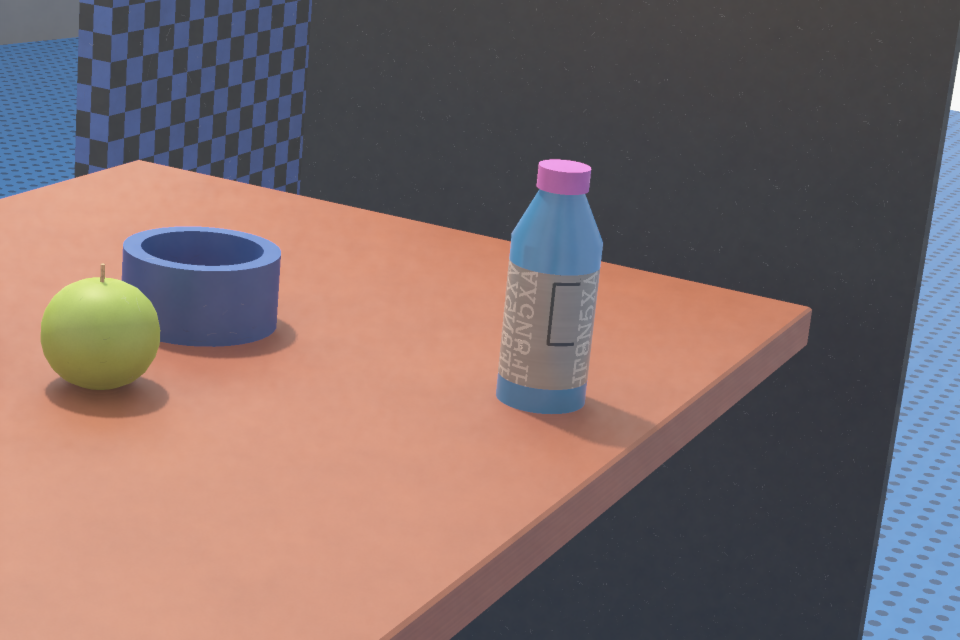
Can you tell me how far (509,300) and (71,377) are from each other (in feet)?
0.822

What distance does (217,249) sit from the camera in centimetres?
127.5

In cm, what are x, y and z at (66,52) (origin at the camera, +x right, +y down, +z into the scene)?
(-109.0, -70.5, 524.4)

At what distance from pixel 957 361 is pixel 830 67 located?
1.845 meters

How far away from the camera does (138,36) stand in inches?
103.32

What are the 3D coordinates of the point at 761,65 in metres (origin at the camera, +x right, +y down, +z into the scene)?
(0.237, -0.214, 1.673)

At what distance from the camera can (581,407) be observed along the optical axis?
116.3cm

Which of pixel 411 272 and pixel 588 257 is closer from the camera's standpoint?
pixel 588 257

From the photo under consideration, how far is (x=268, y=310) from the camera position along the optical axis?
1228mm

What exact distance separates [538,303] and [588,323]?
0.035m

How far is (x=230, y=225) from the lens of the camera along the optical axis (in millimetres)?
1468

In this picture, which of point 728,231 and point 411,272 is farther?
point 728,231

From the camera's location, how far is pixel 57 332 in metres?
1.091

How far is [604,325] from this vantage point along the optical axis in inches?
51.94

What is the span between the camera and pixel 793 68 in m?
1.661

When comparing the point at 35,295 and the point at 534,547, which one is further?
the point at 35,295

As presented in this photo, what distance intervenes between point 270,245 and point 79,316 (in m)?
0.194
